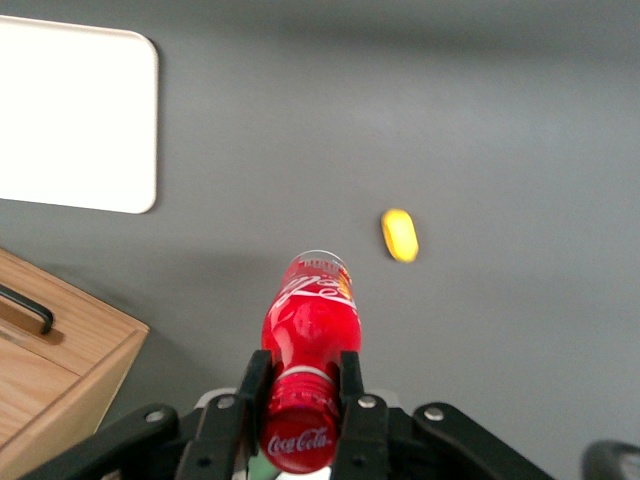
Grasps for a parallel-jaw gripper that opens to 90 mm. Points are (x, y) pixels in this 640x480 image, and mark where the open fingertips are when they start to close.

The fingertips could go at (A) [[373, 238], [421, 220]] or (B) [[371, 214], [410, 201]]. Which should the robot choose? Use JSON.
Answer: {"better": "A", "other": "slips"}

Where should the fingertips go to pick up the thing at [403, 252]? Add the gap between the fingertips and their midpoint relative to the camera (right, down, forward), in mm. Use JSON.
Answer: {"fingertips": [[378, 240], [418, 228]], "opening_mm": 64, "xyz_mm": [117, -10, 612]}

